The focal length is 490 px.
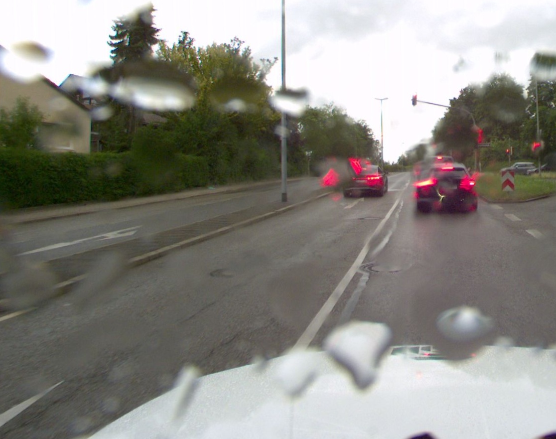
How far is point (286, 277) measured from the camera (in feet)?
23.5

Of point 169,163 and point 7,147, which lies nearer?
point 7,147

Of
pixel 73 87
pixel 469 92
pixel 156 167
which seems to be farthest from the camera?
pixel 469 92

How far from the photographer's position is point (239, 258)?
8804 mm

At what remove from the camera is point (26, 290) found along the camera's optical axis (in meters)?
7.01

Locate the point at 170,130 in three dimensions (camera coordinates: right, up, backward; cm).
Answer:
(-775, 702, -4152)

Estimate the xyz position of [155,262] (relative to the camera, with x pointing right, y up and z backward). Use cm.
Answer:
(-182, -64, -901)

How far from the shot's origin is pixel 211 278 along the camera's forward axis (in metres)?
7.51

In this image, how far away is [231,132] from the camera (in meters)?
38.8

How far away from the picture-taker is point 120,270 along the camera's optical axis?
8346mm

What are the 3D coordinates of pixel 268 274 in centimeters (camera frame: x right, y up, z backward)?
(-5, -75, -736)

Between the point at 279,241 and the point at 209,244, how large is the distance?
135 centimetres

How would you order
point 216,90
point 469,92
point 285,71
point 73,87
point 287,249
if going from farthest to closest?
1. point 469,92
2. point 73,87
3. point 216,90
4. point 285,71
5. point 287,249

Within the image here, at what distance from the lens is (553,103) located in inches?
2102

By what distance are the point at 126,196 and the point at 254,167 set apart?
61.1ft

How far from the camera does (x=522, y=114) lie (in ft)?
185

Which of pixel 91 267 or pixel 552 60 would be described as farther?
pixel 552 60

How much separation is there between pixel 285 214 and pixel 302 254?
6705 millimetres

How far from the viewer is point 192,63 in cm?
3802

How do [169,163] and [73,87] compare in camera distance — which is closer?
[169,163]

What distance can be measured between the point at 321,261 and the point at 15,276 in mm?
3765

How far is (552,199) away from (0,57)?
30.6m

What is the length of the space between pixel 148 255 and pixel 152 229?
504 centimetres
